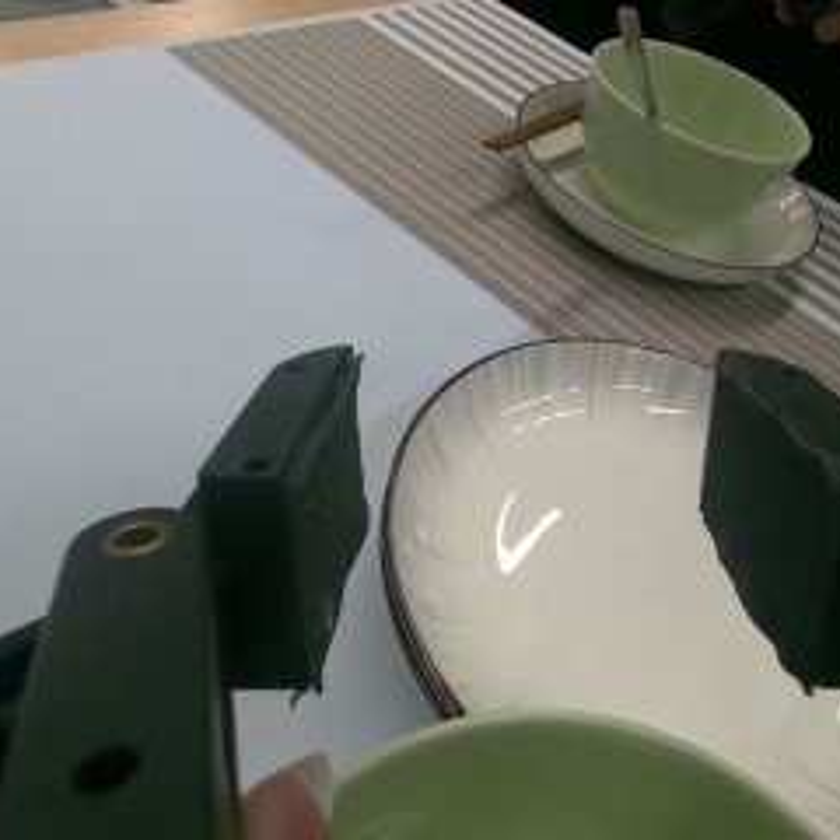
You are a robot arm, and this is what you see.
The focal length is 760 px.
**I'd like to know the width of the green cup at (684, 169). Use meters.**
0.101

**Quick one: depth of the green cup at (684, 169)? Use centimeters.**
36.6

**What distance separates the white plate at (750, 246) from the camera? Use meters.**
0.417

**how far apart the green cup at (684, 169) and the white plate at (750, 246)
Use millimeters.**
76

